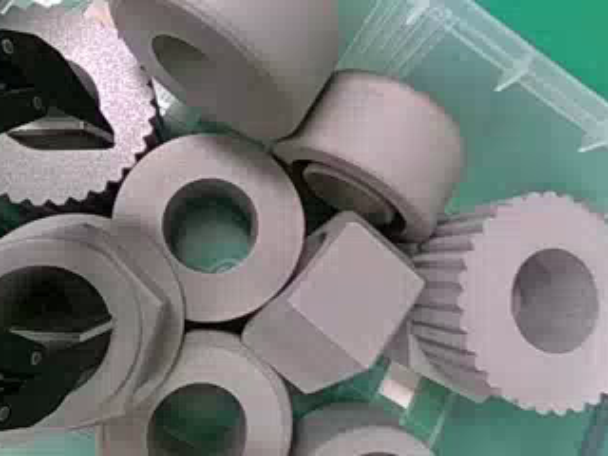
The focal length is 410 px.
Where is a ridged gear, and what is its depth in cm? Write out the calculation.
Pixel: (551, 375)
Opposite edges: (527, 196), (527, 407)
Apparent size = 407 - 196 = 211 px
Actual size ≈ 9.8 cm
Distance from the camera = focal length * actual size / apparent size = 410 * 9.8 / 211 = 19.0 cm
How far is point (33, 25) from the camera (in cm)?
20.9
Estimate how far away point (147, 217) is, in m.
0.210
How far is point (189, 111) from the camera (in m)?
0.270
